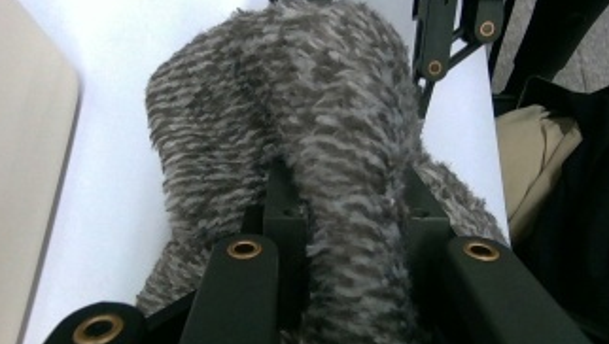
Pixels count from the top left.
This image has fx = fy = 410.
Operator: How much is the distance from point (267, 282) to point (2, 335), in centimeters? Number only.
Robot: 23.2
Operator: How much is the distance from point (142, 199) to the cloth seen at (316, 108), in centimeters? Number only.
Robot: 21.6
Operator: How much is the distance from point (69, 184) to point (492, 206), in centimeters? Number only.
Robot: 27.7
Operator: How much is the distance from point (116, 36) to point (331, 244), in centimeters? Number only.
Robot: 29.9
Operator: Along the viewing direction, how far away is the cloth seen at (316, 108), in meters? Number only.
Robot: 0.082
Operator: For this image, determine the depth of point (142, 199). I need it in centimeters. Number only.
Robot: 26.7
